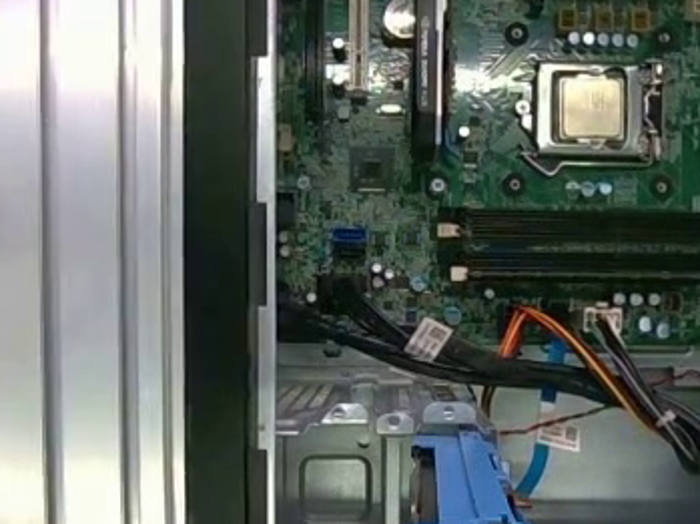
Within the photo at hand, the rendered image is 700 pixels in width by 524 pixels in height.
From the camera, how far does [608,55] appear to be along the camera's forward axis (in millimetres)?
399

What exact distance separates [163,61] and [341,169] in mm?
112

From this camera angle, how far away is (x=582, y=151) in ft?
1.30

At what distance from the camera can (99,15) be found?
0.43 meters

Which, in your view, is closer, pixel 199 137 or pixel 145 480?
pixel 199 137

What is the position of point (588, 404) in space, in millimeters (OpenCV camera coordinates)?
(110, 66, 355)

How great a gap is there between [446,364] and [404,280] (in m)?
0.07

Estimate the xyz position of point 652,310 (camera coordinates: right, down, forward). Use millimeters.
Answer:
(153, 24, 390)

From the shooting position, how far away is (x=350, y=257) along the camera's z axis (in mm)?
398

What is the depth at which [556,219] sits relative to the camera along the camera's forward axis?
0.39 m

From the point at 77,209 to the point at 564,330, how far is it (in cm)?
25.6

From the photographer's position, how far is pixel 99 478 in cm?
42.1

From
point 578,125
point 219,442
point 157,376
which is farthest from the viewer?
point 157,376

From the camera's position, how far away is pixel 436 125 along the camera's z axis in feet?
1.10

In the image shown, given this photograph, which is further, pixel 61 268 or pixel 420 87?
pixel 61 268

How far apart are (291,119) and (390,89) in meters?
0.05

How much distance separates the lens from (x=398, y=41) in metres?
0.40

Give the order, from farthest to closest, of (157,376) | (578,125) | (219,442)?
(157,376) → (578,125) → (219,442)

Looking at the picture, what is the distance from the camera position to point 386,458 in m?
0.41

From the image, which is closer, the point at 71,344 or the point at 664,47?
the point at 664,47

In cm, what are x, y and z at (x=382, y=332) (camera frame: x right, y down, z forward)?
(1.4, 3.0, 34.0)

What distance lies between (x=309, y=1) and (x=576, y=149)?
150mm
